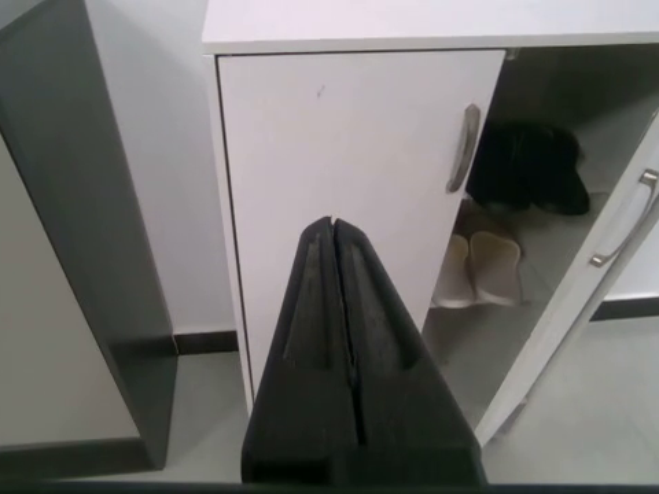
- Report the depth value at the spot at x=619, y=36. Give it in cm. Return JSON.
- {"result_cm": 38.6}
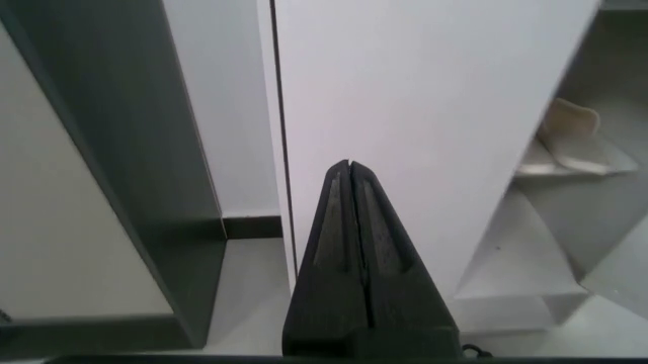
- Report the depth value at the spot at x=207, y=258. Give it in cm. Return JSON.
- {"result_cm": 61.7}
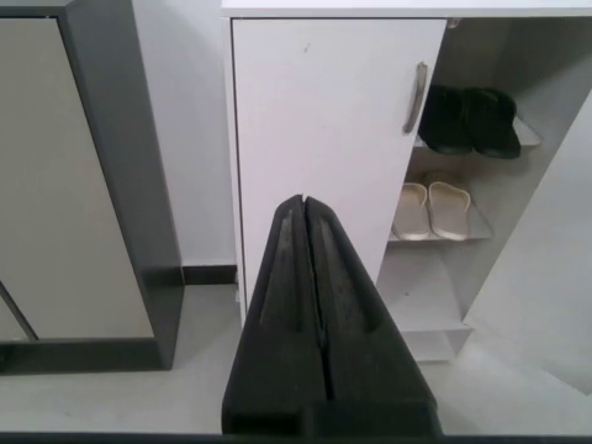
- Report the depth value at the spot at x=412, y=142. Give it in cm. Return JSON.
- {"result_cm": 54.2}
